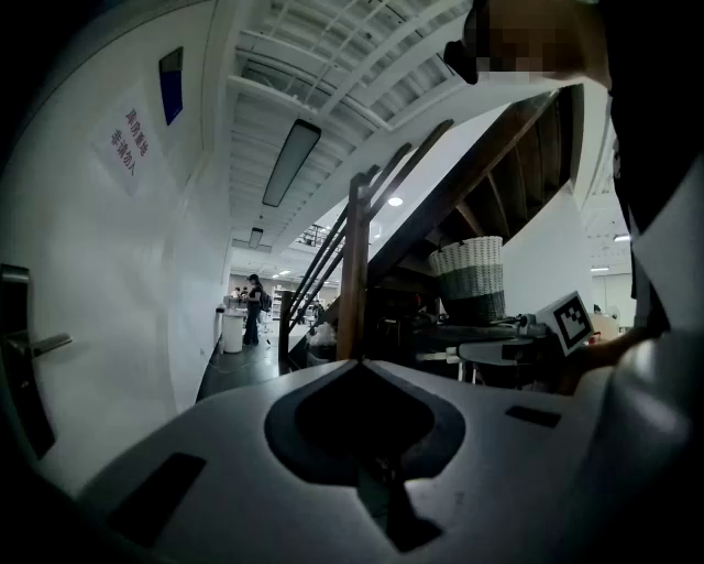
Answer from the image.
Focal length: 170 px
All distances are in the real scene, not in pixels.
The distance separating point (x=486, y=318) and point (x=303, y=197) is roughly 2.4 m.
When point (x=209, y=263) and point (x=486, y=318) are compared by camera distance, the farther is point (x=209, y=263).
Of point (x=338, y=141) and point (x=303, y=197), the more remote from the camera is point (x=303, y=197).
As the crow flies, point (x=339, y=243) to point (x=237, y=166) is 1.5 m.
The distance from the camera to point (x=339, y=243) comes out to 1.7 m.
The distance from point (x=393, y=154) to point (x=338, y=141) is 0.6 m.
